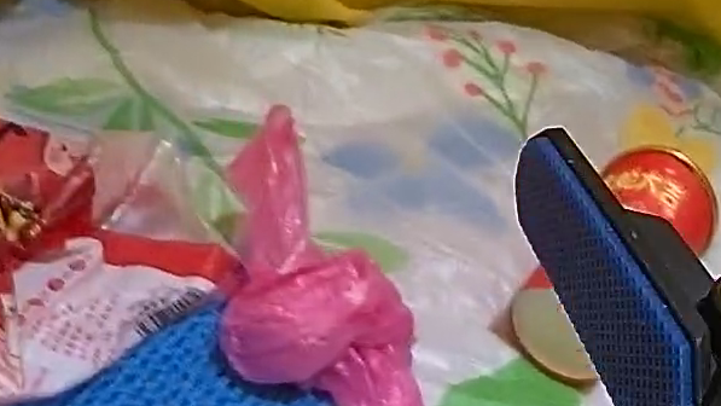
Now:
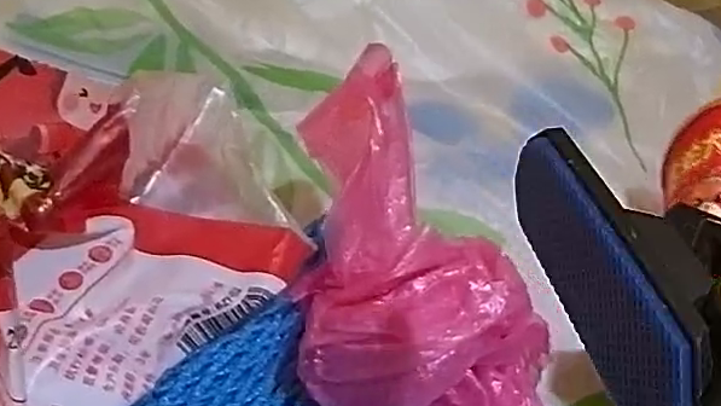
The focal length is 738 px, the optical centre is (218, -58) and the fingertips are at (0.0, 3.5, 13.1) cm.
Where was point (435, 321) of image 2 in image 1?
[314, 307]
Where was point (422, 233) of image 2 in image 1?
[302, 244]
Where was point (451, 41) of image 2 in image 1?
[377, 90]
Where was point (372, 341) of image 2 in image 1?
[267, 321]
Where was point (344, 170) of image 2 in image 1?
[254, 199]
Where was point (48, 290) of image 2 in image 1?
[39, 291]
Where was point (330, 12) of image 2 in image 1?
[270, 72]
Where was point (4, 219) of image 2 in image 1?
[5, 240]
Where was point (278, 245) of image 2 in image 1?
[209, 256]
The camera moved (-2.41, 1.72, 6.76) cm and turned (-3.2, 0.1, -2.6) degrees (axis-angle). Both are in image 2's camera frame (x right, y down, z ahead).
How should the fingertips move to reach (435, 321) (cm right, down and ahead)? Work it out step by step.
Same point in image 1: (314, 307)
Lens distortion: too large to triangulate
Depth by eye ≈ 14.1 cm
Right of the camera ≈ 4.7 cm
Down from the camera ≈ 8.3 cm
From the fingertips = (right, down, depth) − fingertips = (4.7, 8.3, 14.1) − (0.0, 3.5, 13.1) = (4.7, 4.8, 1.0) cm
Would closing now pinch that exact spot? no
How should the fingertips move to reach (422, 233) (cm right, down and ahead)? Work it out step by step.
Same point in image 1: (302, 244)
Lens distortion: large, but it mostly cancels out here
With the camera's turn undone = (302, 244) rotated by (3.2, -0.1, 2.6) degrees = (286, 200)
Parallax in x = 286 − 422 = -136 px
Pixels from centre = 286 − 218 = 68 px
Depth = (focal length × move right − pixels from centre × move ahead) / parallax = (738 × (-2.41) − 68 × 6.76) / (-136) = (-1778.58 − 459.68) / (-136) = -2238.26 / (-136) = 16.5 cm
Right of the camera ≈ 5.0 cm
Down from the camera ≈ 7.1 cm
From the fingertips = (right, down, depth) − fingertips = (5.0, 7.1, 16.5) − (0.0, 3.5, 13.1) = (5.0, 3.6, 3.4) cm
Would closing now pinch that exact spot? no
